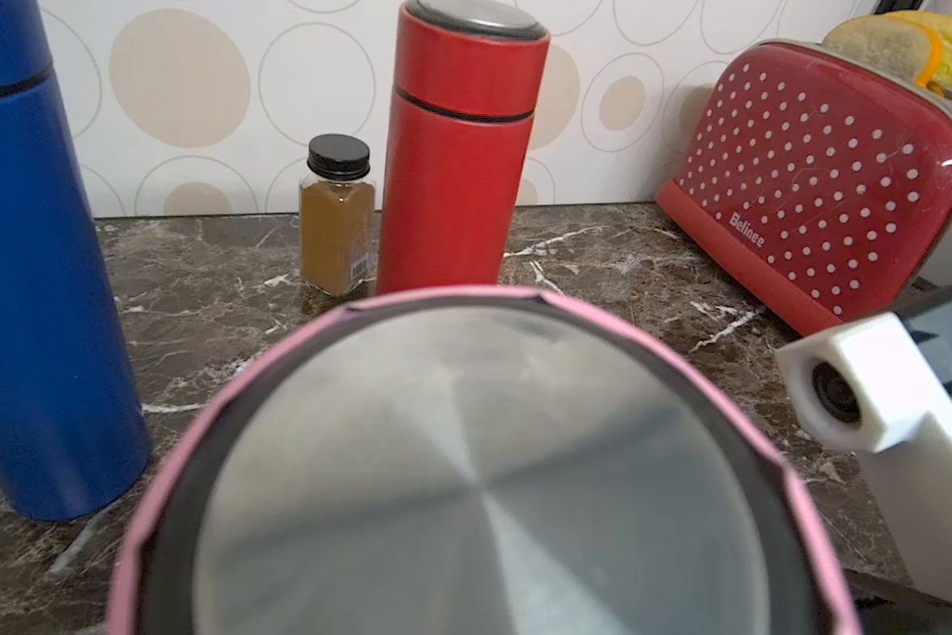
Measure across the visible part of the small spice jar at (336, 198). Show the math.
True span ~ 11.2 cm
Opposite edges: (334, 294), (339, 134)
Span in the image = sqrt((339 - 334)**2 + (294 - 134)**2) = 160 px
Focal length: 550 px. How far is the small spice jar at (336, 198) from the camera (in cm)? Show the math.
Depth = focal length * true span / span in the image = 550 * 11.2 / 160 = 38.5 cm
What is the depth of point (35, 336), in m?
0.208
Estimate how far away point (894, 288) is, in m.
0.411
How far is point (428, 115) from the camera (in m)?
0.219
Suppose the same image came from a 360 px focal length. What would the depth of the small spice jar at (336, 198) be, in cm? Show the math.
Depth = focal length * true span / span in the image = 360 * 11.2 / 160 = 25.2 cm
